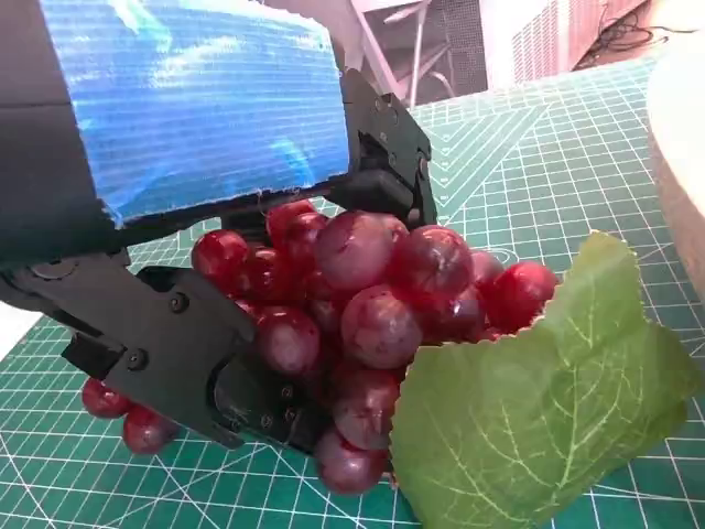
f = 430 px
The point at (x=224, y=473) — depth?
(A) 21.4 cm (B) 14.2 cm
(B) 14.2 cm
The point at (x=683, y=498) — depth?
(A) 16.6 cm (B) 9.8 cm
(B) 9.8 cm
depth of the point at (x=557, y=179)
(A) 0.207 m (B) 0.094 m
(A) 0.207 m
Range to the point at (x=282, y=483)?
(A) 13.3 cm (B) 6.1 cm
(A) 13.3 cm
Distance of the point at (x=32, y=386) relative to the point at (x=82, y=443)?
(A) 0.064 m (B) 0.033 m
(A) 0.064 m
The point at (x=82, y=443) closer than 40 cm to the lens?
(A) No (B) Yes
(B) Yes
